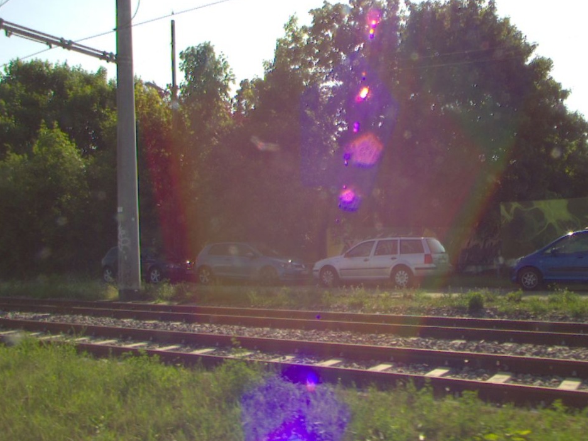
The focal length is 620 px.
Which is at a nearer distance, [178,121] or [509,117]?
[178,121]

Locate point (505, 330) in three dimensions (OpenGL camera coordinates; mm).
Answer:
(3248, -1623, -9265)

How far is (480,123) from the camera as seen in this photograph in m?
30.7

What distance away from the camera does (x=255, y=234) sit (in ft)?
87.3

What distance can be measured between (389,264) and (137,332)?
9.86m

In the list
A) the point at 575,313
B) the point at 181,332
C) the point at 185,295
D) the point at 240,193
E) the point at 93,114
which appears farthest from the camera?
the point at 93,114

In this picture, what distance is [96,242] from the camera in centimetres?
2845

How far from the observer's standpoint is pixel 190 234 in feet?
83.7

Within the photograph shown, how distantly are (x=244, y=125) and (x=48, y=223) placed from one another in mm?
10546

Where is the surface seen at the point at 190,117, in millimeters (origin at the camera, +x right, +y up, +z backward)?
(-4420, 4200, -26825)

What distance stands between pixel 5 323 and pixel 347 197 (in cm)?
1831

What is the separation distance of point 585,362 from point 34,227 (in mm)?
28070

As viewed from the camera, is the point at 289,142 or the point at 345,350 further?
the point at 289,142

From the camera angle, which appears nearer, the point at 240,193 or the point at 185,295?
the point at 185,295

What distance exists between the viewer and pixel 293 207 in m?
23.3

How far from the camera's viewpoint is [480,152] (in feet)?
102

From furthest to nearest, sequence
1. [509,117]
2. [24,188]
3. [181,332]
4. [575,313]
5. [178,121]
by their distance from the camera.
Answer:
1. [509,117]
2. [24,188]
3. [178,121]
4. [575,313]
5. [181,332]

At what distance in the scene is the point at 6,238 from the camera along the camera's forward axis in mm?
30822

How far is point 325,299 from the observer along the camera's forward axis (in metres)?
12.4

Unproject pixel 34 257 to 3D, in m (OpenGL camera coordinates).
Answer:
(-12.57, -1.78, -30.61)

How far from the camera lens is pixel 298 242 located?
27.1m

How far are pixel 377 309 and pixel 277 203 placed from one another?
1249 cm

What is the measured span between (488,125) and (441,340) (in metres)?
24.5
